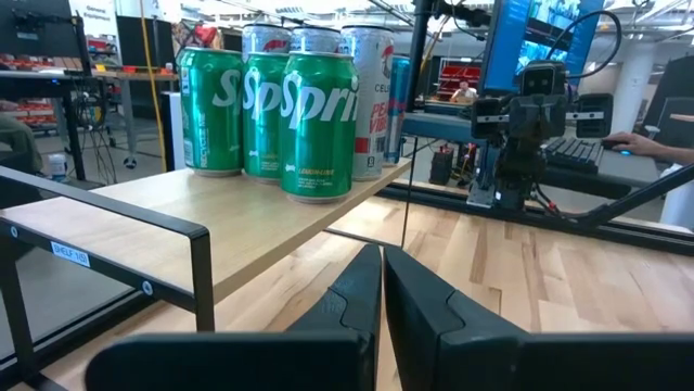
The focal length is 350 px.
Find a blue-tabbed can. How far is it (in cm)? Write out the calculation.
Position in the image: (403, 61)
Edges: (391, 165), (401, 57)
Size in the image = √((401 - 391)² + (165 - 57)²) = 108 px
Real size ≈ 13.1 cm
Depth = focal length · real size / size in the image = 350 · 13.1 / 108 = 42.5 cm
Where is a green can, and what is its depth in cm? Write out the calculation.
Position in the image: (210, 66)
Edges: (211, 49), (211, 175)
Size in the image = 175 - 49 = 126 px
Real size ≈ 11.8 cm
Depth = focal length · real size / size in the image = 350 · 11.8 / 126 = 32.8 cm
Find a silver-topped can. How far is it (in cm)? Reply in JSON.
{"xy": [315, 38], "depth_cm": 36.8}
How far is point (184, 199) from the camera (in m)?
0.292
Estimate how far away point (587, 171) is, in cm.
91.9
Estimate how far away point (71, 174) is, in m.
2.976
